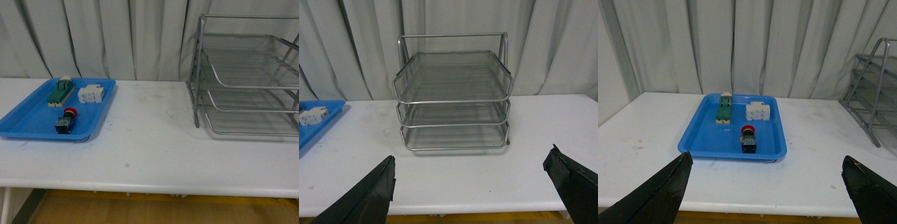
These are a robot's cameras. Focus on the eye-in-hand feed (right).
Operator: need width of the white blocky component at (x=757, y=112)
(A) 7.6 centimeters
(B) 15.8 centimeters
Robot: (A) 7.6 centimeters
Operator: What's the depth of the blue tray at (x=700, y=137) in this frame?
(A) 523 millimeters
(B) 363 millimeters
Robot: (A) 523 millimeters
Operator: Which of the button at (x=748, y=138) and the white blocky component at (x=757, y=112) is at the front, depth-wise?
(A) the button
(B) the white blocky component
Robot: (A) the button
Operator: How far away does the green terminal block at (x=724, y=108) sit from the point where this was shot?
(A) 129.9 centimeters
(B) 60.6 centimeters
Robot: (B) 60.6 centimeters
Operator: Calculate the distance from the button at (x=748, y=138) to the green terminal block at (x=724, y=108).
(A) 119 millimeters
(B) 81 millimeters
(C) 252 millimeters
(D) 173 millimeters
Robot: (D) 173 millimeters
